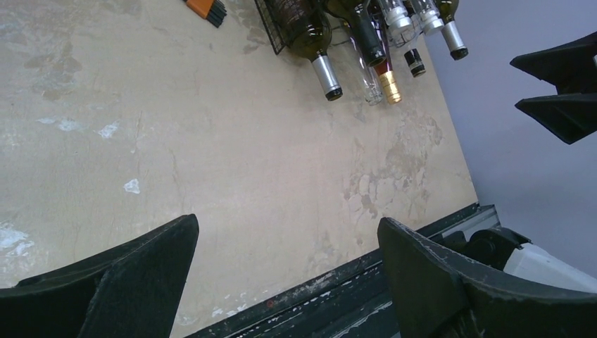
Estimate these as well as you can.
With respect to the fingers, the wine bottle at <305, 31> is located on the right.
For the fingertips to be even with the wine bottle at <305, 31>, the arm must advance 40.2 centimetres.
